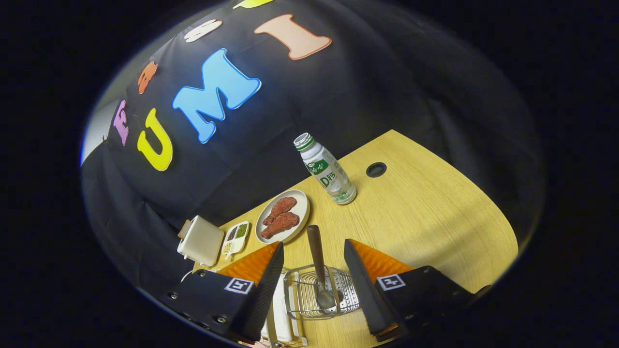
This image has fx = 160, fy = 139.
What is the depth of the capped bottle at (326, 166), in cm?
32.6
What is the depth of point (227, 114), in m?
0.464
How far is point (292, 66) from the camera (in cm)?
38.5
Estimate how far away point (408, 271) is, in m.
0.069
